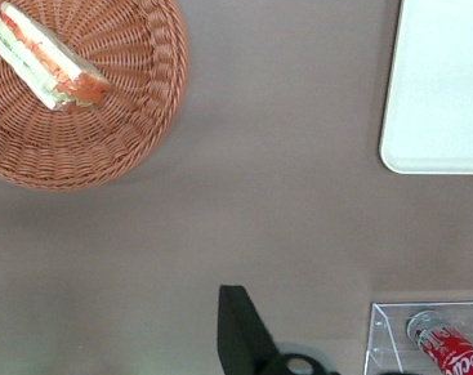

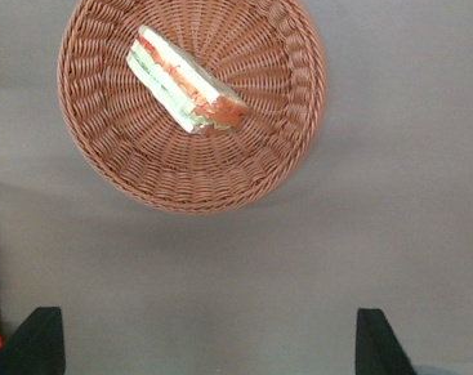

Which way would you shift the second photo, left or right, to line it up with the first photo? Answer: Left
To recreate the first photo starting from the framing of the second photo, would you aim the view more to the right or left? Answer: Right
